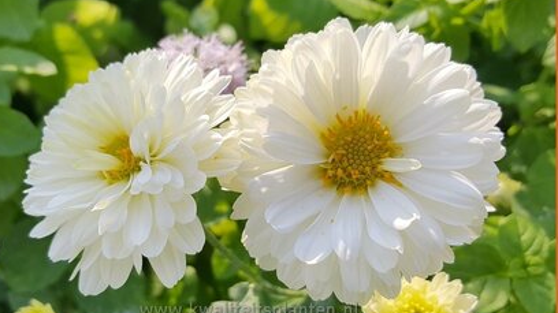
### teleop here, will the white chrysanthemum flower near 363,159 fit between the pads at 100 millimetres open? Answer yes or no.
yes

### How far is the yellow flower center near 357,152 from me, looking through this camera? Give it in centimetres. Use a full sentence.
The estimated depth of the yellow flower center near 357,152 from the camera is 25.3 centimetres.

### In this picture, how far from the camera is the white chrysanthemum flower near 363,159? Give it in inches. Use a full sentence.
The camera is separated from the white chrysanthemum flower near 363,159 by 10.0 inches.

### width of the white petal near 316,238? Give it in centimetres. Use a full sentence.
The white petal near 316,238 is approximately 0.6 centimetres in width.

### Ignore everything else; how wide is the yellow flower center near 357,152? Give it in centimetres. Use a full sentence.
The width across the yellow flower center near 357,152 works out to 1.7 centimetres.

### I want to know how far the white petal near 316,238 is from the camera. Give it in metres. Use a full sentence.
Looking through the camera, the white petal near 316,238 is about 0.242 metres away.

